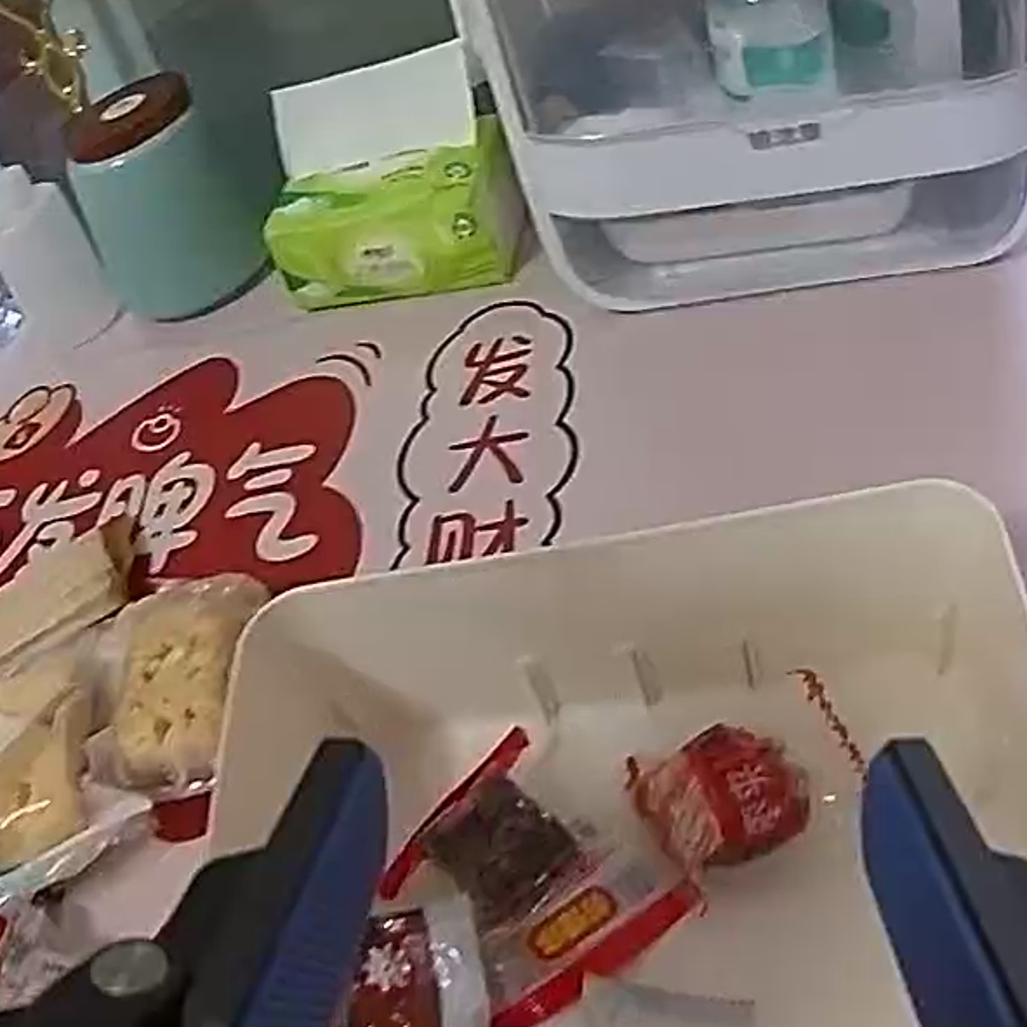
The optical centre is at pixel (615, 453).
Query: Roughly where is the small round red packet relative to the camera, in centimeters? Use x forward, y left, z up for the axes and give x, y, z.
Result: (31.9, -3.5, -9.6)
